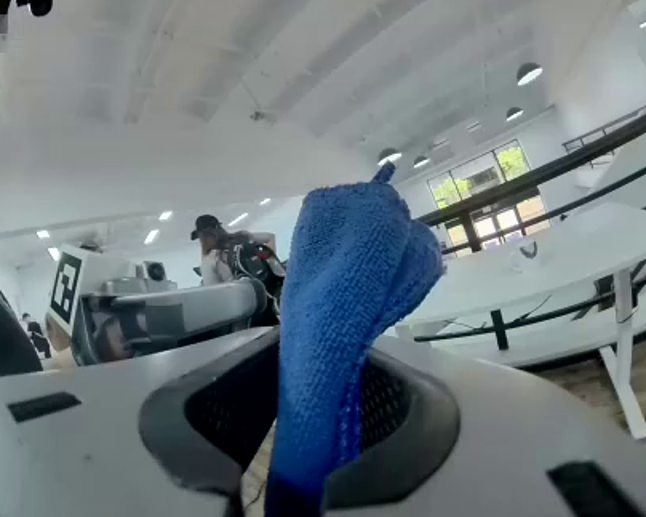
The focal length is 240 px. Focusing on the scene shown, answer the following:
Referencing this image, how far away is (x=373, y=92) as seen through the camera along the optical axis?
13.356ft

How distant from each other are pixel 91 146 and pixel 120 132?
429 mm

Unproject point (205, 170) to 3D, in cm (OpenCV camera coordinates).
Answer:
(-188.4, -136.2, 341.9)

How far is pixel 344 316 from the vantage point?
0.088m

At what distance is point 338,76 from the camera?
344.4 cm

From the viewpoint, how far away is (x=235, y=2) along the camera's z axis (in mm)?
1503

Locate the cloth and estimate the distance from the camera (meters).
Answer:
[346,272], 0.090 meters

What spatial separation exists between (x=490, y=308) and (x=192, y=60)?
3393mm

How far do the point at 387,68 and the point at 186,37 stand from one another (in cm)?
344.4

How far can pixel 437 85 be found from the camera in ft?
13.696

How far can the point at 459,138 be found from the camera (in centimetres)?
588.3

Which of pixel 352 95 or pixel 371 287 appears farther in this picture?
pixel 352 95

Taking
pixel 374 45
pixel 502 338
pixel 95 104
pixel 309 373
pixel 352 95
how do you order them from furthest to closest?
pixel 352 95
pixel 374 45
pixel 95 104
pixel 502 338
pixel 309 373

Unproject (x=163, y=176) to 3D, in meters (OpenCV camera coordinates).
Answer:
(-2.323, -1.119, 2.960)

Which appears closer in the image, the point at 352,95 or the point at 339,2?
the point at 339,2

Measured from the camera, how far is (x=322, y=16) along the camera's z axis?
2.162 meters

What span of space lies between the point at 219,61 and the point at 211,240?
2.404 m

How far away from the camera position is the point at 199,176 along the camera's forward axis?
3369 mm
